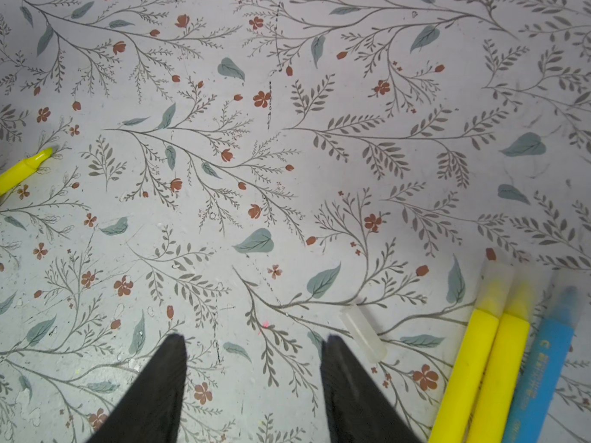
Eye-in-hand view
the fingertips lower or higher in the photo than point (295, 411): higher
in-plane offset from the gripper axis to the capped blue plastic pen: right by 18.6 cm, down by 9.5 cm
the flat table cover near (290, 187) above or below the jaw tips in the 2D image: above
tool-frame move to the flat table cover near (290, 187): right by 3.1 cm, down by 2.3 cm, forward by 16.4 cm
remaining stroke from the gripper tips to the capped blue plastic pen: 5.5 cm
